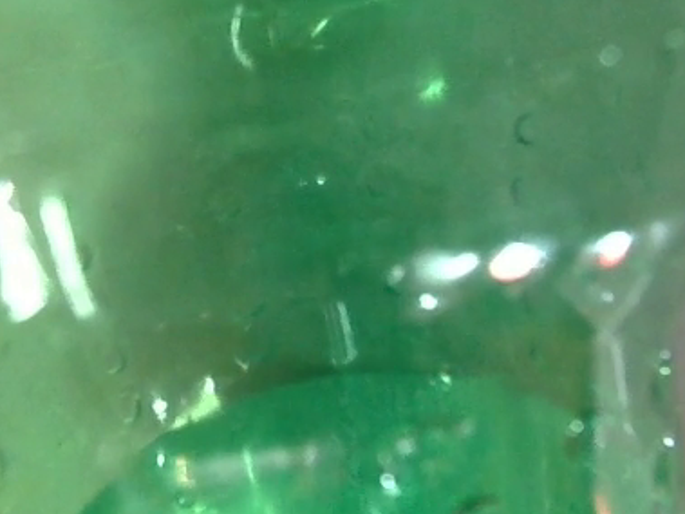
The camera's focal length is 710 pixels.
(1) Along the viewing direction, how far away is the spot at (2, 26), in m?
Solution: 0.083
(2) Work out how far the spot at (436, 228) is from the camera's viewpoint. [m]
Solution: 0.072
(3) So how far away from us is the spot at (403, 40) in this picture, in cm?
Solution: 6.8
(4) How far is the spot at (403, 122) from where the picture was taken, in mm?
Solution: 70
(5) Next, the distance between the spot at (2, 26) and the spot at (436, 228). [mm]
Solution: 54
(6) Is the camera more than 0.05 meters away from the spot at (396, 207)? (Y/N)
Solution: Y
